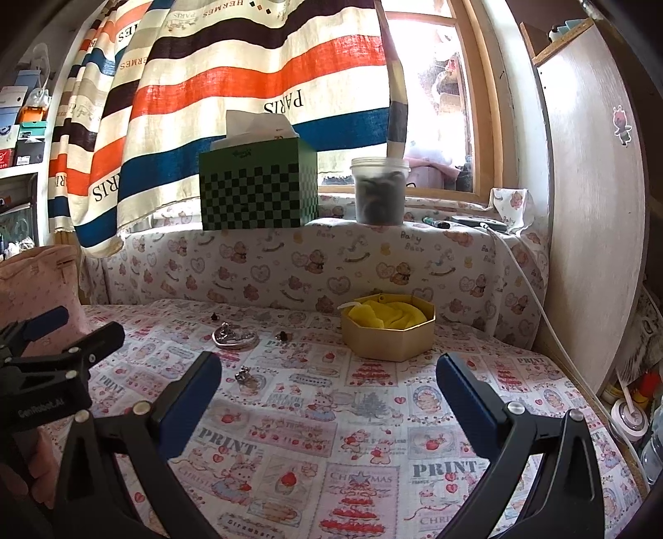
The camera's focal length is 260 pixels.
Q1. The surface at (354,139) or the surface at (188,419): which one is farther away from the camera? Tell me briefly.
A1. The surface at (354,139) sits farther back.

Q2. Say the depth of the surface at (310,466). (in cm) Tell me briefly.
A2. 15.2 cm.

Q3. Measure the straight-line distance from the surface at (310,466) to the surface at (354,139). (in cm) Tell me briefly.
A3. Just about 44.6 cm.

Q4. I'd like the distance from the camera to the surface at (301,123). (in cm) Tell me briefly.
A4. Around 40.3 cm.

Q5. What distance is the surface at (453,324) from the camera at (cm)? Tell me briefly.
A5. About 37.2 cm.

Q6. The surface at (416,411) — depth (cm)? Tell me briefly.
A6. 19.8 cm from the camera.

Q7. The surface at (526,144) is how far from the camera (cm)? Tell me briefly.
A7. I'd say 32.9 cm.

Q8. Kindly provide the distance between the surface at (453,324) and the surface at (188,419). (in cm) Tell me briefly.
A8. Straight line: 39.5 cm.

